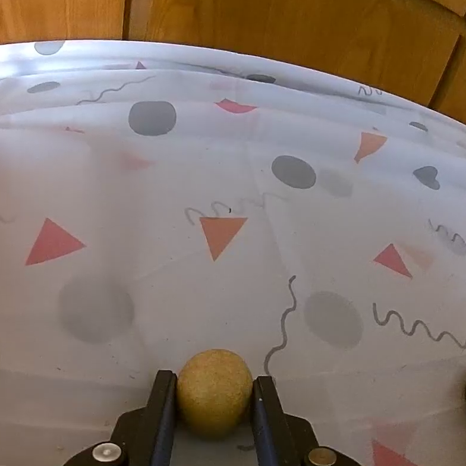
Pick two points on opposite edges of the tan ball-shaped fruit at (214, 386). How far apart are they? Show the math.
Real size: about 2.9 cm
Edges: (214, 349), (214, 439)
Size in pixels = 439 - 349 = 90 px
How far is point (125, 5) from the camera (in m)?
0.278
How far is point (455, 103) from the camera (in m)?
0.369
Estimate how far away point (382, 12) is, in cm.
28.7
